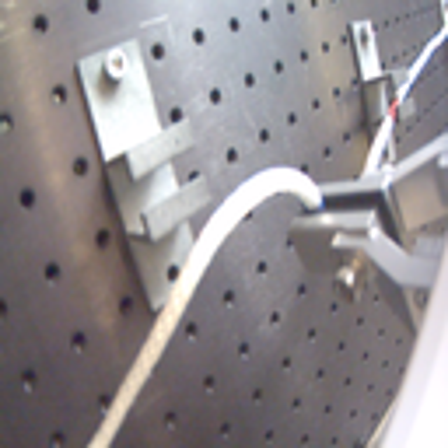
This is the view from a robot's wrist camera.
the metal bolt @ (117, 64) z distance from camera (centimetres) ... 14.5
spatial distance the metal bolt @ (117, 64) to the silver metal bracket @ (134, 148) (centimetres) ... 3.8
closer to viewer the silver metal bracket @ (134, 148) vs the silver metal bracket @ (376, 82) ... silver metal bracket @ (134, 148)
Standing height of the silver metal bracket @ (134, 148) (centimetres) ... 2.8
